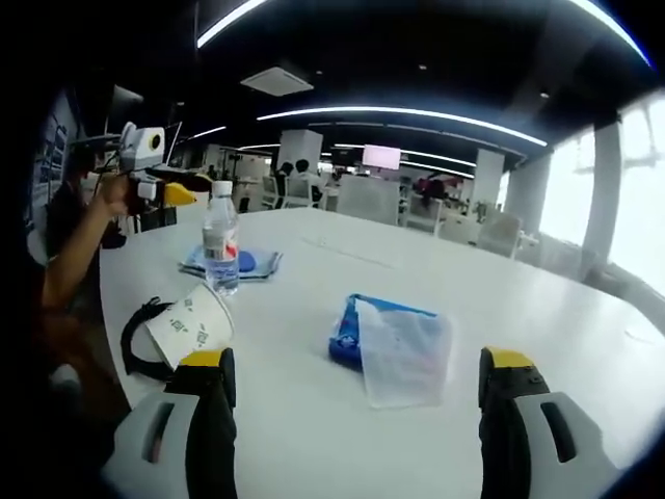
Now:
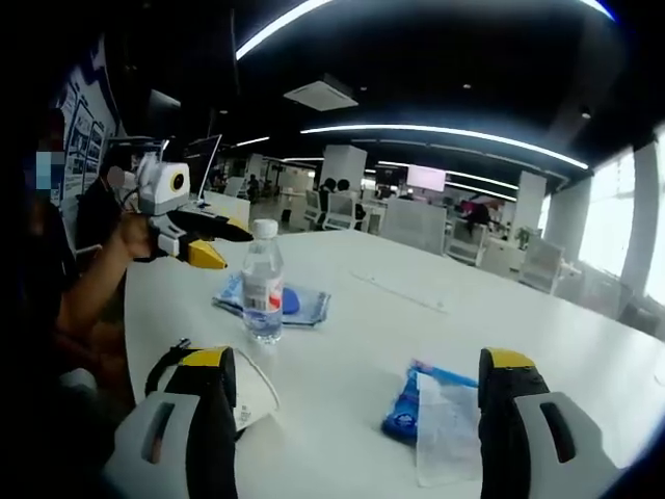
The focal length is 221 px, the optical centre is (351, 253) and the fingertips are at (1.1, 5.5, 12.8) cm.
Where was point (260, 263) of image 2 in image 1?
[218, 220]
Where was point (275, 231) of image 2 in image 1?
[230, 189]
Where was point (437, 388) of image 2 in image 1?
[376, 312]
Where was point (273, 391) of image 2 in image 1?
[230, 319]
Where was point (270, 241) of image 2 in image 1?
[226, 198]
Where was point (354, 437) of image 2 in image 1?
[303, 364]
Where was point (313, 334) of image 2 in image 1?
[267, 285]
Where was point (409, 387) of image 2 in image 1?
[349, 311]
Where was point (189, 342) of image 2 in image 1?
[159, 299]
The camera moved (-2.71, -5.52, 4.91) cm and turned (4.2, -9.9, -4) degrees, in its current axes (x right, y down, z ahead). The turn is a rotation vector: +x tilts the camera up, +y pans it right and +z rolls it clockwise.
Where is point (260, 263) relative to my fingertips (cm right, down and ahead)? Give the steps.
Match in image 1: (218, 220)
Lens distortion: too large to triangulate
Estimated depth ≈ 25.4 cm
Right of the camera ≈ -11.2 cm
Down from the camera ≈ 1.2 cm
Offset = (right, down, depth) − fingertips = (-11.2, 1.2, 25.4) − (1.1, 5.5, 12.8) = (-12.3, -4.3, 12.6) cm
Would closing now pinch that exact spot? no
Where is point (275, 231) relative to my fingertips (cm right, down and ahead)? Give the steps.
Match in image 1: (230, 189)
Lens distortion: too large to triangulate
Estimated depth ≈ 25.8 cm
Right of the camera ≈ -9.3 cm
Down from the camera ≈ -2.6 cm
Offset = (right, down, depth) − fingertips = (-9.3, -2.6, 25.8) − (1.1, 5.5, 12.8) = (-10.4, -8.1, 13.0) cm
Would closing now pinch that exact spot? no
